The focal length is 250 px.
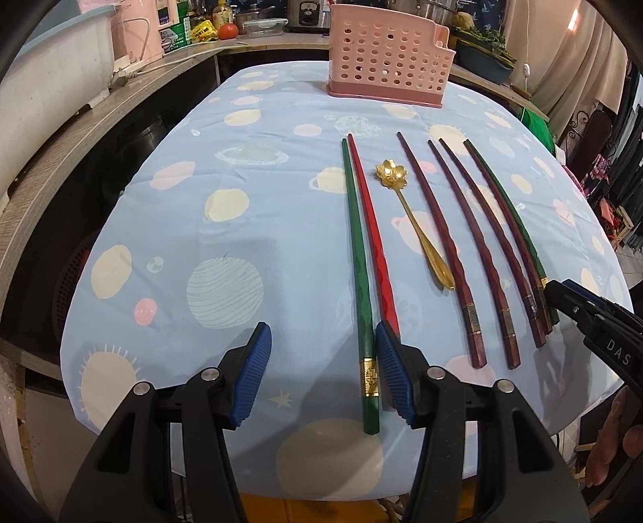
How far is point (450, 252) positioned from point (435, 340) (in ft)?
0.213

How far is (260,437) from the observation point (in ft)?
0.314

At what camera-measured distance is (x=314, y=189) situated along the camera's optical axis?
18.3 centimetres

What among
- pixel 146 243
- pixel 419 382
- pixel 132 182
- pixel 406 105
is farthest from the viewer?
pixel 406 105

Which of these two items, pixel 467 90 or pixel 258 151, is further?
pixel 467 90

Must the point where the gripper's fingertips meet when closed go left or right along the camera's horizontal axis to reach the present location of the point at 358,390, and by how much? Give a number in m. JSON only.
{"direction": "right", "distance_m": 0.018}

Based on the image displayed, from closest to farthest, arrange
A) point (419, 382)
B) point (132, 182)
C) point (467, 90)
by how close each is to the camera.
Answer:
1. point (419, 382)
2. point (132, 182)
3. point (467, 90)

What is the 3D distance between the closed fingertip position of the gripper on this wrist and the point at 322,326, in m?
0.002

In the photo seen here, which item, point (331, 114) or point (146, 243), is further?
point (331, 114)

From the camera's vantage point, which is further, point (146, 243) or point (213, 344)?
point (146, 243)

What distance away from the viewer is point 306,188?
0.604 feet

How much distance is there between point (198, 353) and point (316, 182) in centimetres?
14.8

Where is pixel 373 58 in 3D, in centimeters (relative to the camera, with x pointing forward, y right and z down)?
(24.6, 6.9, -27.3)

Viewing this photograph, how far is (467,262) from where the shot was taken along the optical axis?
154 mm

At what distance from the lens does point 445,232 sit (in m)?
0.164

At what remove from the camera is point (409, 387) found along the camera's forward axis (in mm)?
72

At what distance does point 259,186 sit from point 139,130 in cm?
44.5

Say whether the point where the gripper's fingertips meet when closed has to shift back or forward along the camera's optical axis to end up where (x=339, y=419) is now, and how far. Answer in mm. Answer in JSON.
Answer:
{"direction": "back", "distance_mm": 27}

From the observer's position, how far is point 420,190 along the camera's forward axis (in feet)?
0.626

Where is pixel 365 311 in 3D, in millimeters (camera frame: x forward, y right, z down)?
(132, 24, 28)

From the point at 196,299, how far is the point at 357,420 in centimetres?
11.1

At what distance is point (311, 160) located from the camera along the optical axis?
20.4 centimetres

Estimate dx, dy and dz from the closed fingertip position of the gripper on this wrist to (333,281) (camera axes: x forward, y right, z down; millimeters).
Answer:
(13, 7, -23)

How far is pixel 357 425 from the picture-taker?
0.332 ft

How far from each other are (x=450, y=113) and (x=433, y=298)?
1.077ft

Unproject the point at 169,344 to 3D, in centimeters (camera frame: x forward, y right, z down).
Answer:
(11.6, -8.7, 4.8)

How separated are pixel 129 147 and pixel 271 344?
534 millimetres
